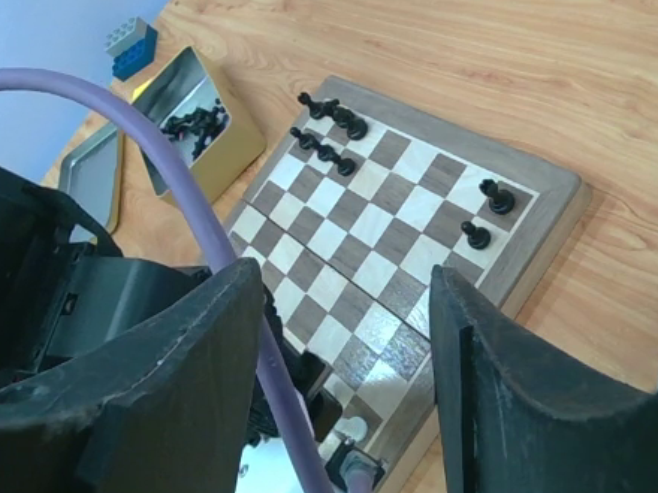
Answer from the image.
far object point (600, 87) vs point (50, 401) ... point (600, 87)
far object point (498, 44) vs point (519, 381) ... point (498, 44)
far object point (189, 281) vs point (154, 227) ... point (154, 227)
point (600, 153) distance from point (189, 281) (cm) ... 32
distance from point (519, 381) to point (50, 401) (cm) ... 5
